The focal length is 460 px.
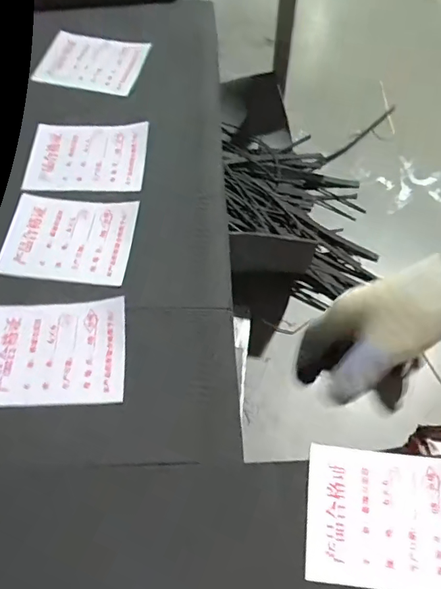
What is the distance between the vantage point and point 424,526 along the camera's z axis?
0.923ft

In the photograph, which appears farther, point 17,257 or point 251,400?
point 251,400

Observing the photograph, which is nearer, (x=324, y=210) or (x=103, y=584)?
(x=103, y=584)

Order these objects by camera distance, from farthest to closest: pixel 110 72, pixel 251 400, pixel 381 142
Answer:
pixel 381 142 → pixel 251 400 → pixel 110 72

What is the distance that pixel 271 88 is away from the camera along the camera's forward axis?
4.968 ft

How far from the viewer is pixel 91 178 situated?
409 mm

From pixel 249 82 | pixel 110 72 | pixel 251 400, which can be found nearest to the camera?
pixel 110 72

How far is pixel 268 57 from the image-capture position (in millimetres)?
1946

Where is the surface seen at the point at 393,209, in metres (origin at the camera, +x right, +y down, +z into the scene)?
(0.588, -0.288, 1.579)

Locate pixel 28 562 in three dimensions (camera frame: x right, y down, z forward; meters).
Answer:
(-0.143, 0.200, 0.347)

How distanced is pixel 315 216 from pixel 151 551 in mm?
1271

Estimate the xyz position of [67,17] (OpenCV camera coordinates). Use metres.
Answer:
(-0.166, -0.300, 0.503)

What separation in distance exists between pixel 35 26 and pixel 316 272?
100.5cm

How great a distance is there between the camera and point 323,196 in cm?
155.1

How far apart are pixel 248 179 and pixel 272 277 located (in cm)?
32.9

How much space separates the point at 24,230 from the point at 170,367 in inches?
6.61

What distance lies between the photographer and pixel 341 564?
0.272 m

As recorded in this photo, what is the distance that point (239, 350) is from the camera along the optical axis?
1.172 meters

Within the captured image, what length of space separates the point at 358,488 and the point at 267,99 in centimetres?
144.1

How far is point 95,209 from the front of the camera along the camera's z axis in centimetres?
39.1

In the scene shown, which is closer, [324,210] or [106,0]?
[106,0]

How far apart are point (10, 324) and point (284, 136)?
139.4cm

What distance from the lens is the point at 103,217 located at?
1.260 ft
